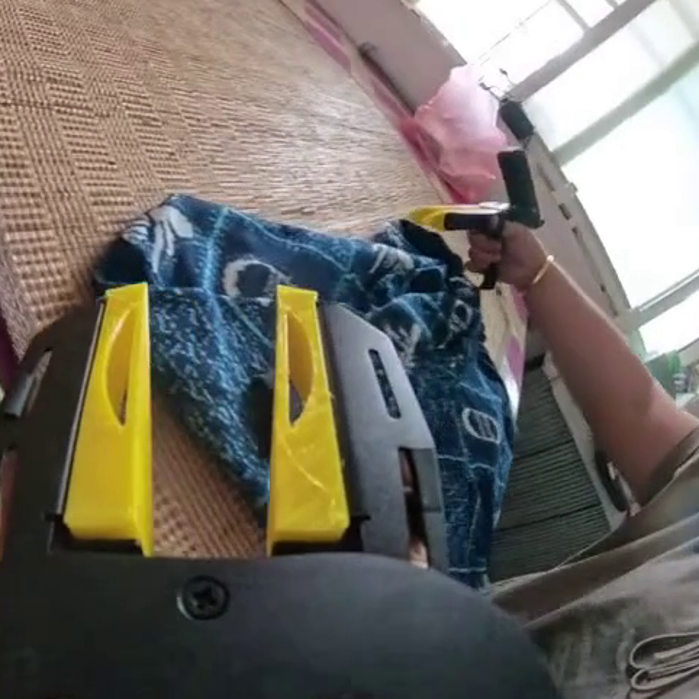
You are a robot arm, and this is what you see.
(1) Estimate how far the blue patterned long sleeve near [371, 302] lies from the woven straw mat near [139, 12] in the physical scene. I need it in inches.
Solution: 17.1 in
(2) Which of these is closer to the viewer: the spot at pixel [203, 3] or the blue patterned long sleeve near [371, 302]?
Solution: the blue patterned long sleeve near [371, 302]
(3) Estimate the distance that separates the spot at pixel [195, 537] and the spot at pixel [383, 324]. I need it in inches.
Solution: 10.1 in
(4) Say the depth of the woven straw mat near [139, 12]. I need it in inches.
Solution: 12.8 in
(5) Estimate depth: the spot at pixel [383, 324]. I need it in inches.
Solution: 15.1 in
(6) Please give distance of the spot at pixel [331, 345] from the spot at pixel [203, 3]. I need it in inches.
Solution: 27.8 in
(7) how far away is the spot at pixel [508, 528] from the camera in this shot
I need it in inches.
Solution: 76.4 in
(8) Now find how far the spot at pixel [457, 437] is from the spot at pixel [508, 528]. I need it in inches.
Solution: 71.2 in
